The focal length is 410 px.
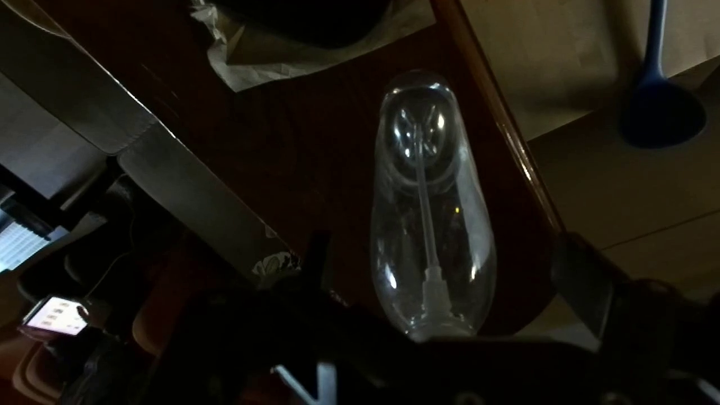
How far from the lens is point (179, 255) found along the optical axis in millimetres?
1532

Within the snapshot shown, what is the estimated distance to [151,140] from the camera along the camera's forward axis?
1.13 metres

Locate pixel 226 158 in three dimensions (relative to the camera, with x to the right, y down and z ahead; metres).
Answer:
(-0.129, -0.043, 0.390)

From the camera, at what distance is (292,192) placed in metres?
0.41

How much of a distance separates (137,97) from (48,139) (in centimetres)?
161.8

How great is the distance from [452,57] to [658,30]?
27.6 cm

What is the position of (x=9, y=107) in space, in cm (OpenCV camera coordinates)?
(-128.9, -35.4, 150.8)

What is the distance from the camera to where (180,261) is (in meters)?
1.52

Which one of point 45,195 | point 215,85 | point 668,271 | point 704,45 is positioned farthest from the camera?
point 45,195

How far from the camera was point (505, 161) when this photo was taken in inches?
14.72

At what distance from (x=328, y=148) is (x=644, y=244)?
675 millimetres

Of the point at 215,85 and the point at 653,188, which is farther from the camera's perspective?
the point at 653,188

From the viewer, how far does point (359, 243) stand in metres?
0.45

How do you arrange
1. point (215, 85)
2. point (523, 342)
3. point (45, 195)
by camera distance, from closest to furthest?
point (523, 342), point (215, 85), point (45, 195)

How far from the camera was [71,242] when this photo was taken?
1.54 m

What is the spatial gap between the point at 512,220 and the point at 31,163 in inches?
77.64

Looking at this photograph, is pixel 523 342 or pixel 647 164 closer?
pixel 523 342

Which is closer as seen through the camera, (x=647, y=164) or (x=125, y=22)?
(x=125, y=22)

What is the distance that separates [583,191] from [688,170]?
0.556ft

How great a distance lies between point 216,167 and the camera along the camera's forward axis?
0.40 meters

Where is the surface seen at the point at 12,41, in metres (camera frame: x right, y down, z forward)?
(-0.835, -0.387, 0.984)

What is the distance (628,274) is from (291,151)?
0.69 m

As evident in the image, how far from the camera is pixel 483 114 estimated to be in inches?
13.64
